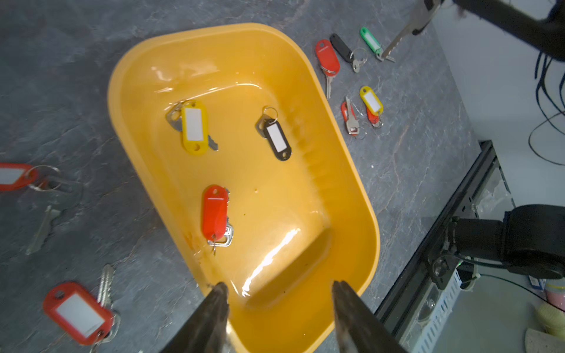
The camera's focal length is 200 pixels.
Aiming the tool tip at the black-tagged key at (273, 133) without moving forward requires 1 cm to the left and 3 cm up.
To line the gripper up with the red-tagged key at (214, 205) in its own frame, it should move 6 cm to the left and 2 cm down.
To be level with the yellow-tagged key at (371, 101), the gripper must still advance 27 cm.
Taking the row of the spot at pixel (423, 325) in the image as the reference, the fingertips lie above it.
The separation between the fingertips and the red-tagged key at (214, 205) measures 12 cm.
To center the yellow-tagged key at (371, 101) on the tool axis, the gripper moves 14 cm to the right and 5 cm up.
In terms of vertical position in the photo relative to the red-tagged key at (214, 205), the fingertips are further down.
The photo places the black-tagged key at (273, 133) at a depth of 23 cm.
